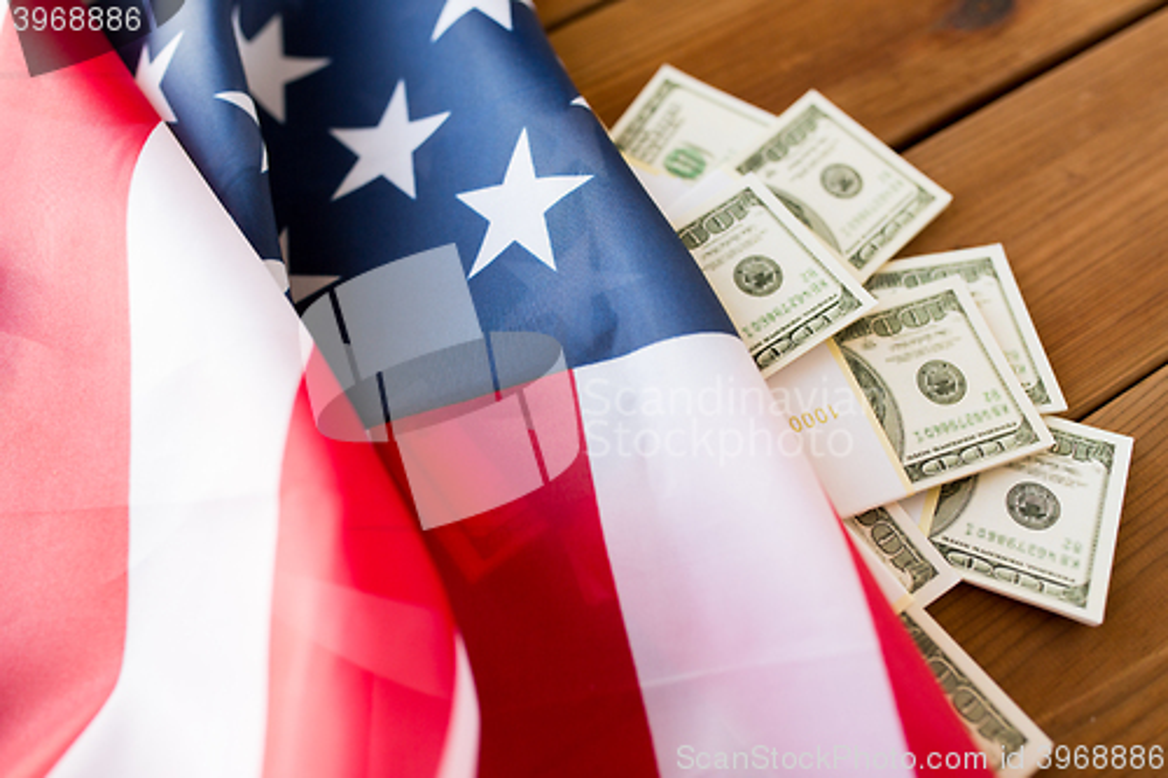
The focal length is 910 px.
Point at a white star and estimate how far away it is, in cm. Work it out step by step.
Position in the image: (519, 209)
Edges: (473, 276), (526, 132)
Span in pixels = √((526 − 473)² + (276 − 132)²) = 153 px
True span ≈ 4.8 cm
Distance = focal length × true span / span in pixels = 910 × 4.8 / 153 = 28.5 cm
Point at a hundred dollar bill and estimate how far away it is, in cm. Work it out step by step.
Position in the image: (844, 183)
Edges: (772, 129), (914, 234)
Span in pixels = √((914 − 772)² + (234 − 129)²) = 177 px
True span ≈ 6.7 cm
Distance = focal length × true span / span in pixels = 910 × 6.7 / 177 = 34.4 cm
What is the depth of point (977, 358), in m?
0.307
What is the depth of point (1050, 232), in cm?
32.5
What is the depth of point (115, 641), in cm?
21.0
